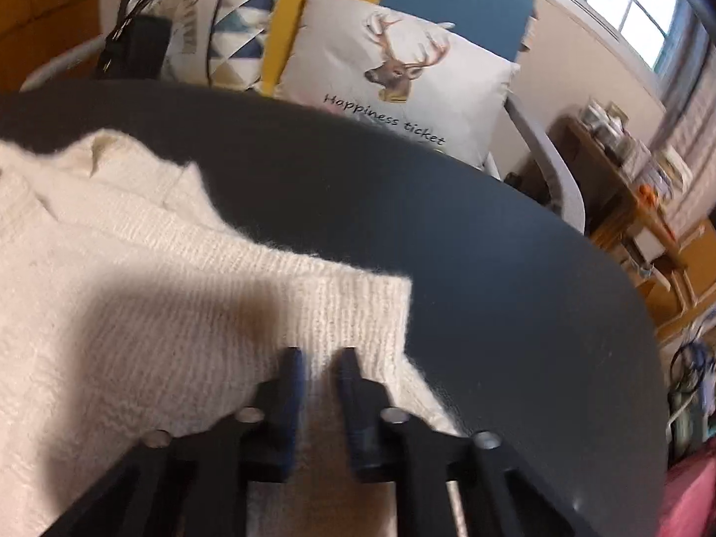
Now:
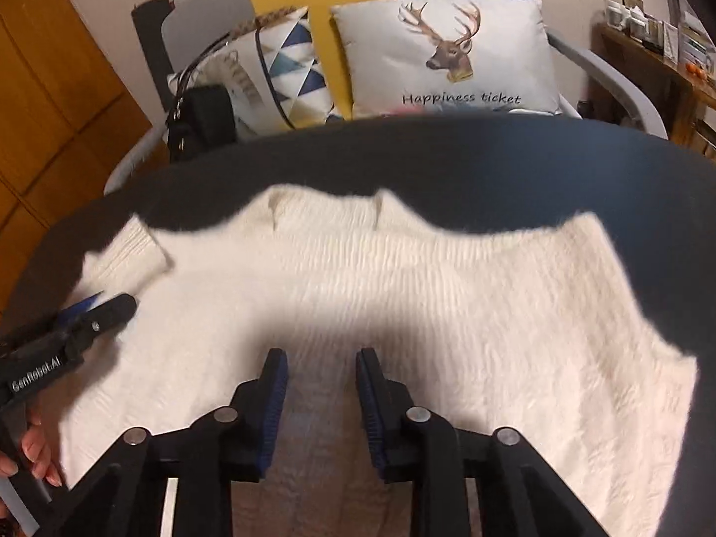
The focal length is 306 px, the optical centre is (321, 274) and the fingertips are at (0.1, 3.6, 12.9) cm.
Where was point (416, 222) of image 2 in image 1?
[203, 205]
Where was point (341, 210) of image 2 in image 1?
[153, 173]
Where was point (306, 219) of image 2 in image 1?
[120, 172]
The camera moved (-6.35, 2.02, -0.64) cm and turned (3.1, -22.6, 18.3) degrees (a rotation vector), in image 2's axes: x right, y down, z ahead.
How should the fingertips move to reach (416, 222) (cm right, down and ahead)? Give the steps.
Same point in image 1: (203, 205)
Lens distortion: too large to triangulate
Depth by eye: about 17.4 cm
Right of the camera: about 5.6 cm
Down from the camera: about -3.1 cm
Offset = (right, down, depth) - fingertips = (5.6, -3.1, 17.4) - (0.1, 3.6, 12.9) = (5.5, -6.7, 4.5) cm
Between the fingers? no
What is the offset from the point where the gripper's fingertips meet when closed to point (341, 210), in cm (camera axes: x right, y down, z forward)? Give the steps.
Same point in image 1: (153, 173)
Lens distortion: too large to triangulate
Depth by eye: about 20.3 cm
Right of the camera = (x - centre x) * depth / focal length = (341 - 321) * 20.3 / 306 = 1.3 cm
Down from the camera = (y - centre y) * depth / focal length = (210 - 274) * 20.3 / 306 = -4.2 cm
Offset = (right, down, depth) - fingertips = (1.3, -4.2, 20.3) - (0.1, 3.6, 12.9) = (1.2, -7.8, 7.4) cm
Between the fingers? no
